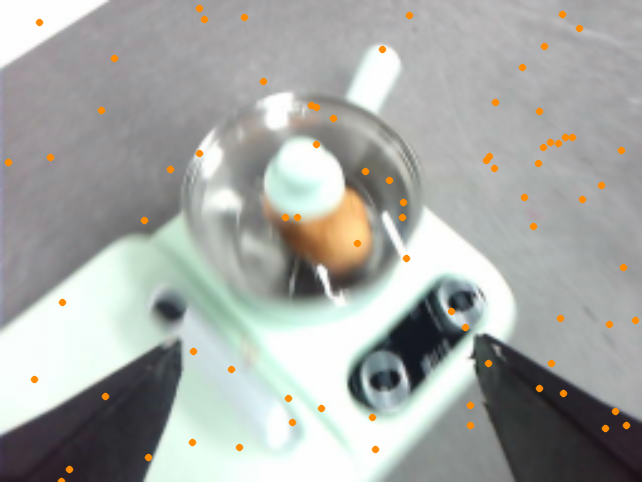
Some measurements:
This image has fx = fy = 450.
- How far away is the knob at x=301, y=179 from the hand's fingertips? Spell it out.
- sixteen centimetres
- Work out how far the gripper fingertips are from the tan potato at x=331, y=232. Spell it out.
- eighteen centimetres
